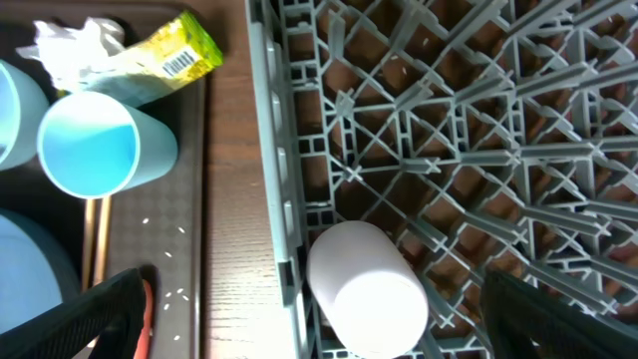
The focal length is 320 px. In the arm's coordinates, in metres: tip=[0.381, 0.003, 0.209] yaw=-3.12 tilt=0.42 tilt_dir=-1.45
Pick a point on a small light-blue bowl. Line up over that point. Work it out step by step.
Small light-blue bowl: at (23, 99)
Where the gripper would land: (326, 212)
Offset right in the picture ≈ -0.268 m
Offset up in the picture ≈ 0.100 m
Picture right, in the arm's axes = (cos(yaw), sin(yaw)) = (cos(-3.12), sin(-3.12)) = (-1.000, -0.022)
Picture up, in the arm's axes = (-sin(yaw), cos(yaw)) = (0.022, -1.000)
Move = offset right × picture right + offset up × picture up = -0.268 × (-1.000, -0.022) + 0.100 × (0.022, -1.000) = (0.270, -0.094) m
New position = tip + move = (0.381, 0.003) + (0.270, -0.094) = (0.651, -0.091) m
Distance to move = √(0.270² + (-0.094)²) = 0.286 m
Lined up before moving (within 0.02 m)? 0.286 ≥ 0.02, so no
